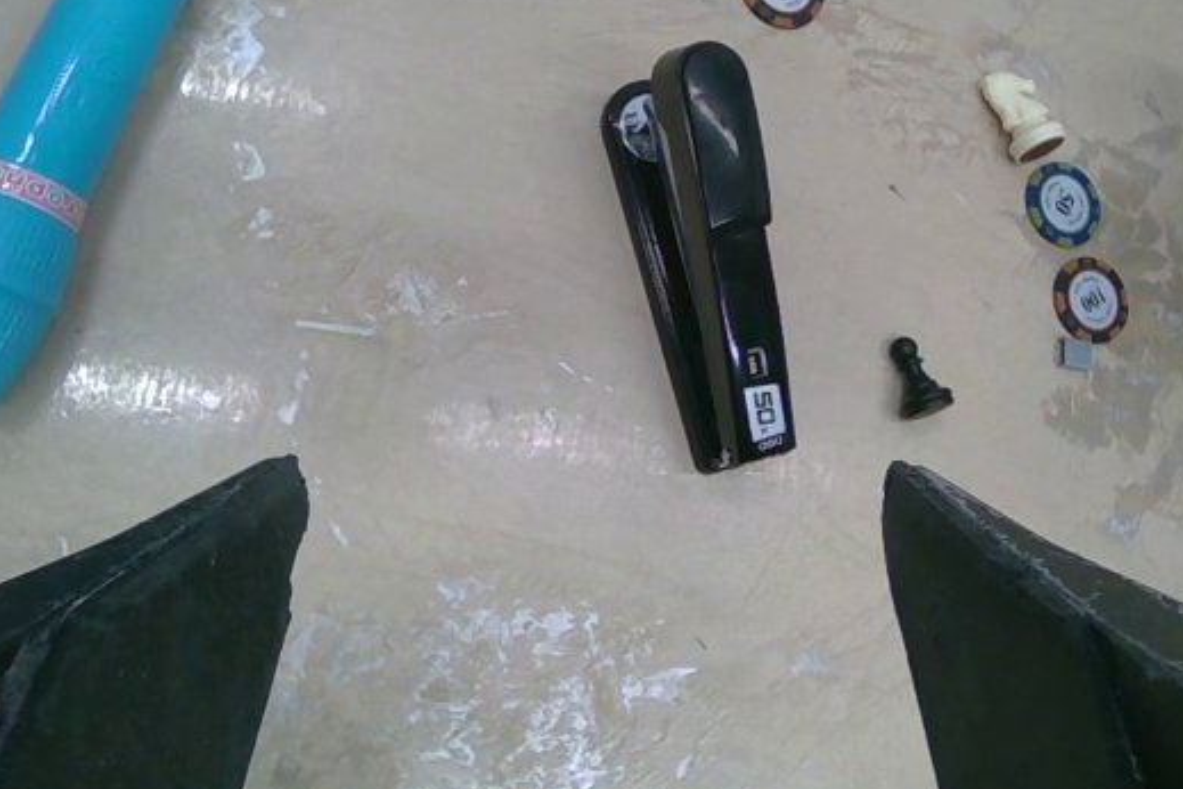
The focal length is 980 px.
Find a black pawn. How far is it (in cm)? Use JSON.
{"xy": [917, 381], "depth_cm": 39.1}
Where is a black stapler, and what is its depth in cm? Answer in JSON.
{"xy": [707, 279], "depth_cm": 33.2}
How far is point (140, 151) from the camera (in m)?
0.33
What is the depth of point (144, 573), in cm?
9.8
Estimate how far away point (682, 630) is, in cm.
35.7
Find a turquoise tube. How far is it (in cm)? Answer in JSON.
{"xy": [64, 108], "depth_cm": 29.1}
